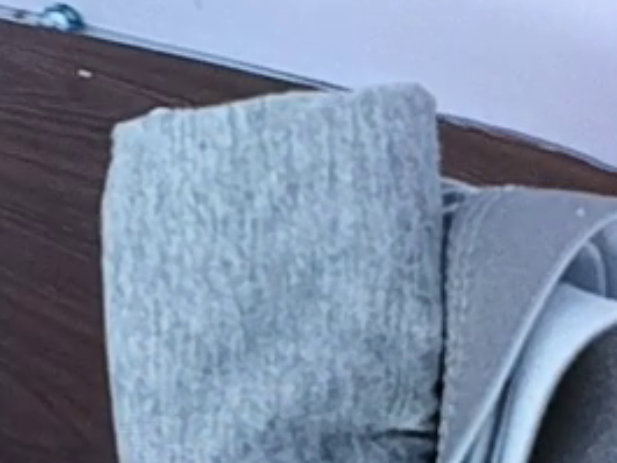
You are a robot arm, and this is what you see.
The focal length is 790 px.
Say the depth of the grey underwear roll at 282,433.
89 mm
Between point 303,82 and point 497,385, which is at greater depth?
Point 303,82
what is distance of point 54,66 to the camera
502 mm
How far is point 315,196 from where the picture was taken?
95 mm
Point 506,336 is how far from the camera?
81 mm
